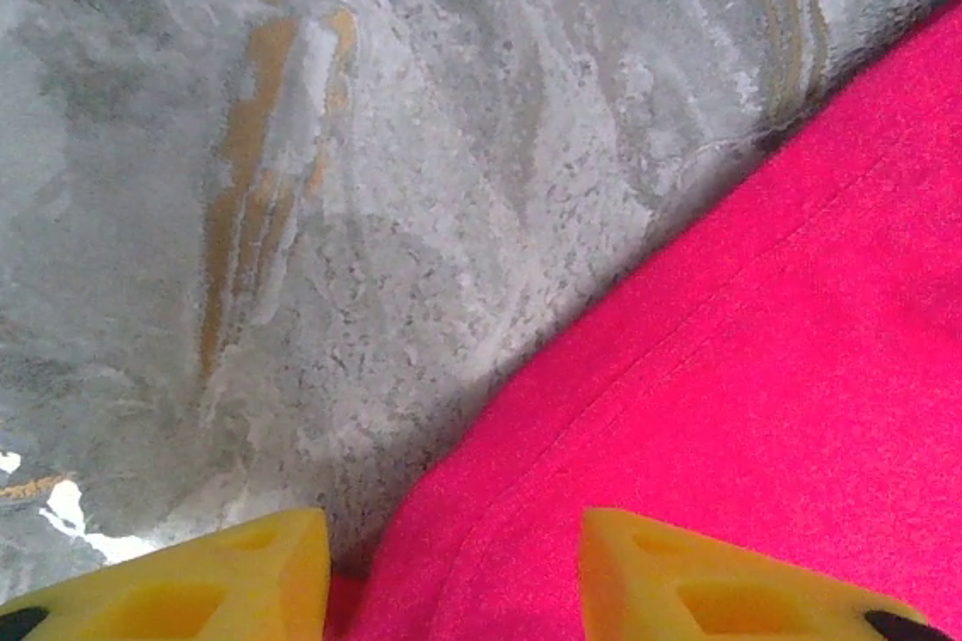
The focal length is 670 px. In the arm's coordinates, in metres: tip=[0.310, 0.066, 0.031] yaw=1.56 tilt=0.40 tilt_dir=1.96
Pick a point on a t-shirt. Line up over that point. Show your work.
T-shirt: pixel (776, 398)
Where the gripper would land: (433, 513)
Offset right in the picture ≈ 0.065 m
Offset up in the picture ≈ 0.008 m
Picture right, in the arm's axes = (cos(yaw), sin(yaw)) = (cos(1.56), sin(1.56)) = (0.011, 1.000)
Picture up, in the arm's axes = (-sin(yaw), cos(yaw)) = (-1.000, 0.011)
Move = offset right × picture right + offset up × picture up = 0.065 × (0.011, 1.000) + 0.008 × (-1.000, 0.011) = (-0.007, 0.065) m
Goal = tip + move = (0.310, 0.066) + (-0.007, 0.065) = (0.303, 0.131) m
Length of the move = √((-0.007)² + 0.065²) = 0.065 m
Lined up already (within 0.02 m)? 0.065 ≥ 0.02, so no
